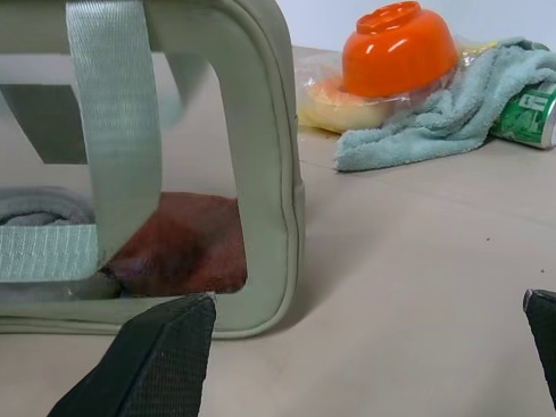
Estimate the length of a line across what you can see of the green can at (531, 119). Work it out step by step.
True span ≈ 5.4 cm
Opposite edges: (524, 145), (542, 82)
Span in the image = √((542 − 524)² + (145 − 82)²) = 66 px
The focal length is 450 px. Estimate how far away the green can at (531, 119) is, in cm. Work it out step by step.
Distance = focal length × true span / span in the image = 450 × 5.4 / 66 = 36.8 cm
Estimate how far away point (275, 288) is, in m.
0.21
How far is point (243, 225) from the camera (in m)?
0.19
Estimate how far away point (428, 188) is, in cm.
34.5
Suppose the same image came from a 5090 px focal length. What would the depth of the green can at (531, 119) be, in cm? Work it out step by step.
Distance = focal length × true span / span in the image = 5090 × 5.4 / 66 = 416.5 cm
